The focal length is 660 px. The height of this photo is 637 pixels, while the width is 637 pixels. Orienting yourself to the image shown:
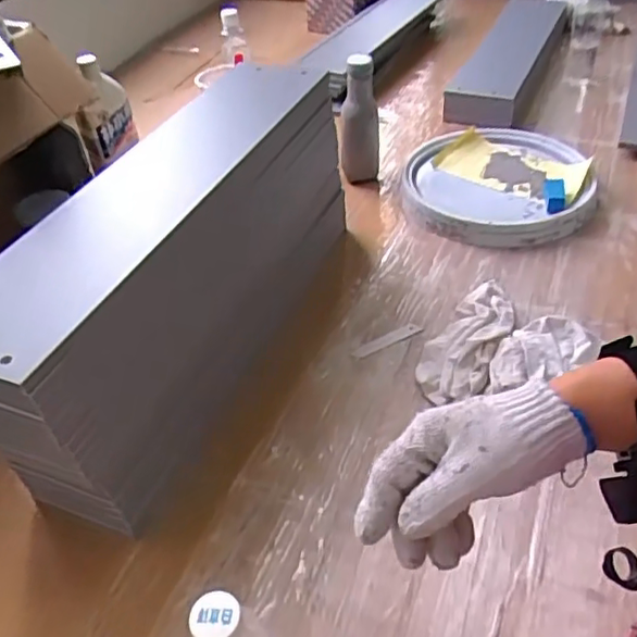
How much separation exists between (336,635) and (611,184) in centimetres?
89.5

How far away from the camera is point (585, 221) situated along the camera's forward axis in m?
1.030

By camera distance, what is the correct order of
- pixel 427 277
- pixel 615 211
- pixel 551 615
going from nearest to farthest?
pixel 551 615, pixel 427 277, pixel 615 211

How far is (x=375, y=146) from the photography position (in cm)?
126.9

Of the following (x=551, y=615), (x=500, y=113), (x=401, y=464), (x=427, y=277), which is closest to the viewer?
(x=401, y=464)

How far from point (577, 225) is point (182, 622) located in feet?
2.603

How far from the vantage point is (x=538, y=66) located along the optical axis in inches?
57.82

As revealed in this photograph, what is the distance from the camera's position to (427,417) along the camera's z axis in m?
0.419

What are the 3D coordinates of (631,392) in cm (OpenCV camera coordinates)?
(18.7, 4.5, 39.7)

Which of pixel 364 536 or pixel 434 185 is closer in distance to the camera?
pixel 364 536

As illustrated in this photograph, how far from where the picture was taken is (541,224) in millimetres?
1001

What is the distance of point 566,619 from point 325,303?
58.4 cm

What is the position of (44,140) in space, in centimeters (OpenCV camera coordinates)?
(-42.1, -27.2, 101.6)

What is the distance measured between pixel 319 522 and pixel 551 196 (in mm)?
663

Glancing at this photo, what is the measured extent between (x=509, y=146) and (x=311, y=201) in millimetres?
478

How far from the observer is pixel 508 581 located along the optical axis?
603 mm

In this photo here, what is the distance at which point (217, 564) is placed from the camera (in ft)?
2.041

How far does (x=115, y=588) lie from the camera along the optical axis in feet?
2.000

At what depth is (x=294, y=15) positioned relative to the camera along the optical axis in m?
2.405

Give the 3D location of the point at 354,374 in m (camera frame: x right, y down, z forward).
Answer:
(0.045, 0.069, 0.817)

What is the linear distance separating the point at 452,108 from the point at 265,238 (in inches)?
23.56

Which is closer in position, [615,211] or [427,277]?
[427,277]

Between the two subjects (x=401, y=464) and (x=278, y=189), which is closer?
(x=401, y=464)
